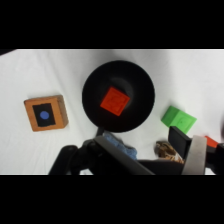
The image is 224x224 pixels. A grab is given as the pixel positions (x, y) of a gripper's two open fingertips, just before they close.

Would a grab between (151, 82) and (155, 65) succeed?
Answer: No

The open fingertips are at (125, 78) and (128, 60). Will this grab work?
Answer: Yes

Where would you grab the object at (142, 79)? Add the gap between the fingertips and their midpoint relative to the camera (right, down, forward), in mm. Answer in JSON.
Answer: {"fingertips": [[123, 88], [147, 64]], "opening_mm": 82, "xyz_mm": [56, -93, 301]}

